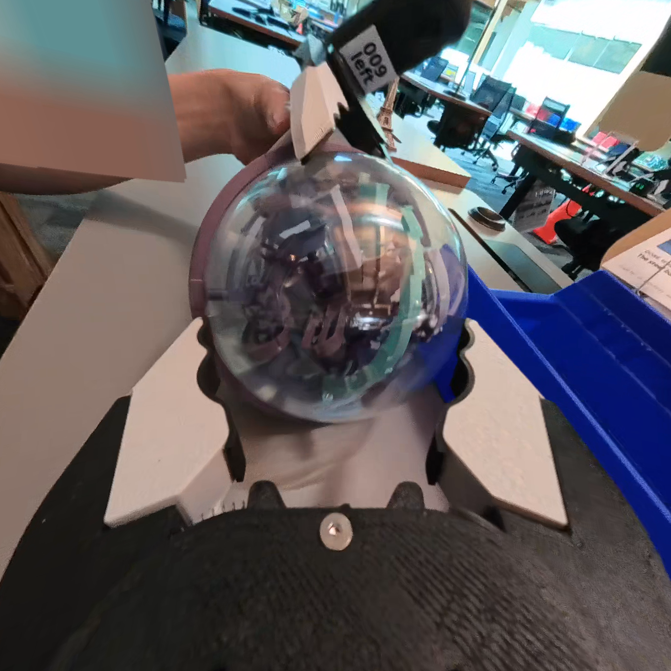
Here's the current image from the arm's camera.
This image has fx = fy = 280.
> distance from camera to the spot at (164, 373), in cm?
9.0 cm or so.
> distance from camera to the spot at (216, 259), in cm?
12.7 cm or so.
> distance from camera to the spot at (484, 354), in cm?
10.0 cm or so.
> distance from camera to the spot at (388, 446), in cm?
21.2 cm or so.
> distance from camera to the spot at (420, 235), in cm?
12.4 cm or so.
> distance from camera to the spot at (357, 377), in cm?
12.7 cm or so.
